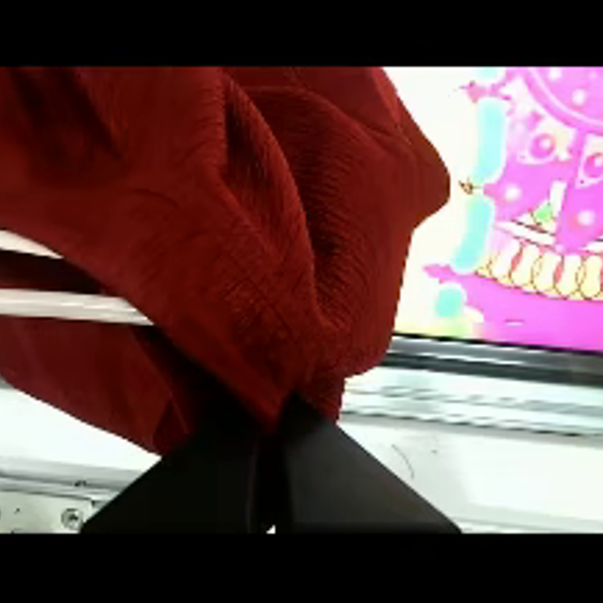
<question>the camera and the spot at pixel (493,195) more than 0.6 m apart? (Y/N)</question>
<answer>N.</answer>
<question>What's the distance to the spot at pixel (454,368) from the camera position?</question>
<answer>46.5 cm.</answer>
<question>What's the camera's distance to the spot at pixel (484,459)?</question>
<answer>48.2 cm.</answer>
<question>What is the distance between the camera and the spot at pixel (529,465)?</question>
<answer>48.1 cm.</answer>
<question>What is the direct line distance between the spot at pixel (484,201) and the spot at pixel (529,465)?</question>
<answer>20.1 cm.</answer>
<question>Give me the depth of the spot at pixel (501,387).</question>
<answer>46.7 cm.</answer>
